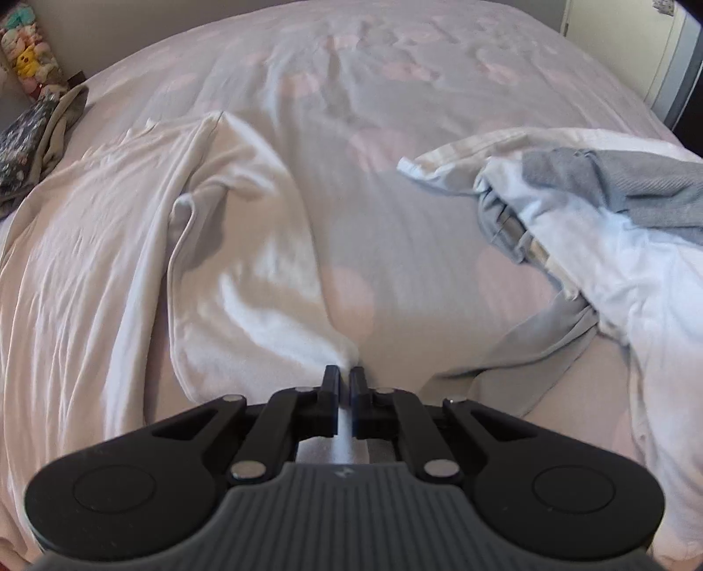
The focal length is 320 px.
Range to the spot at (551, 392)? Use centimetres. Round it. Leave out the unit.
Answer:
19
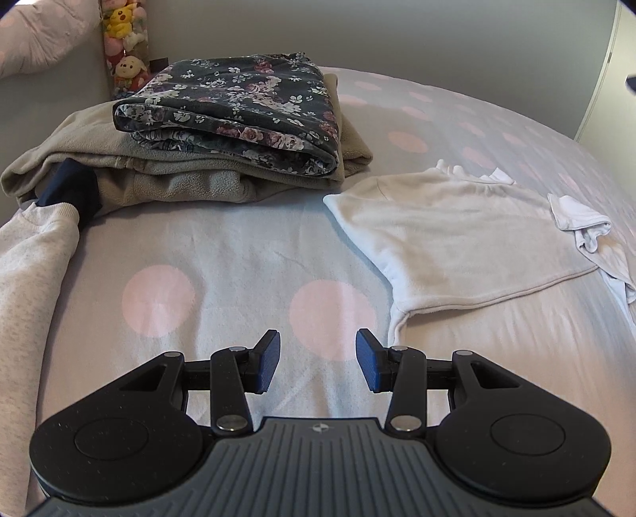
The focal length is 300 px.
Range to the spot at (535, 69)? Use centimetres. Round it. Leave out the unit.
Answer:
121
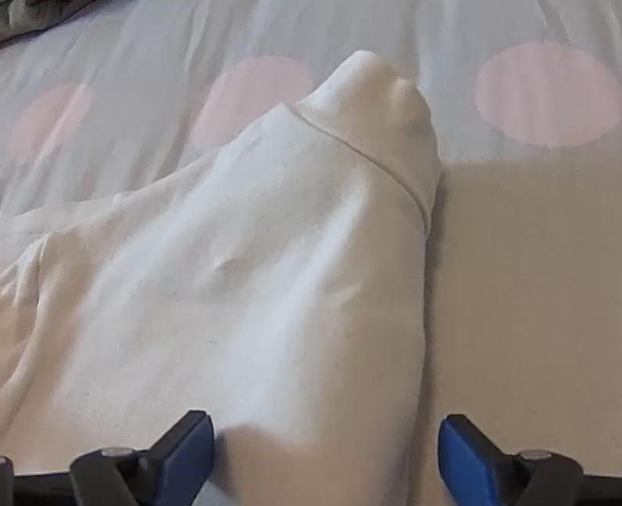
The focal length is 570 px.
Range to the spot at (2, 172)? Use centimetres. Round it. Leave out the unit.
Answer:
34
